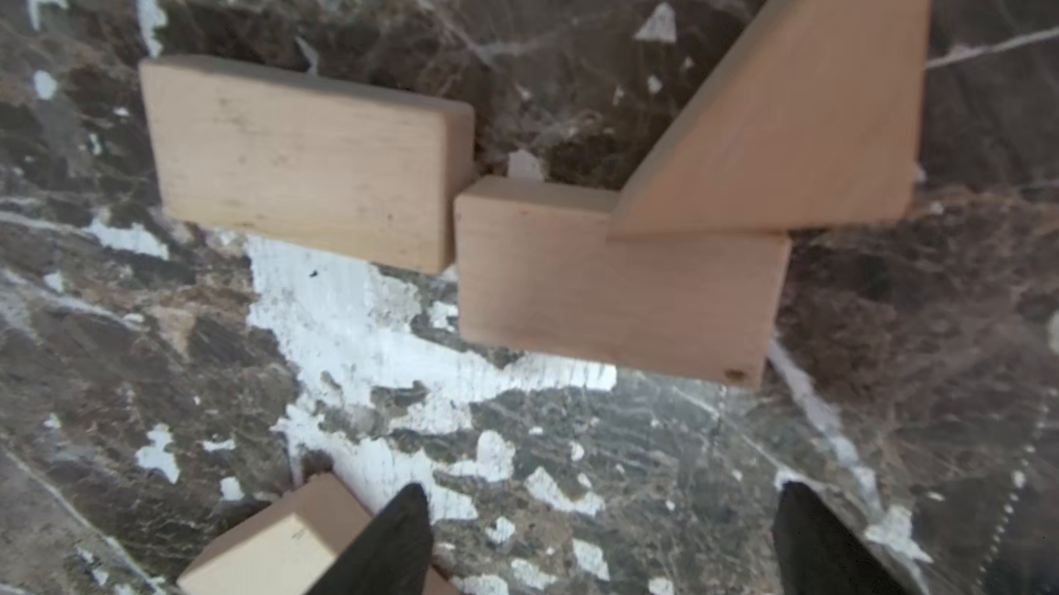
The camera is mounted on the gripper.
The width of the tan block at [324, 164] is 3.1 cm.
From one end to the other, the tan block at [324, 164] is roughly 6.1 cm.
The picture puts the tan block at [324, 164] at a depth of 8.9 cm.
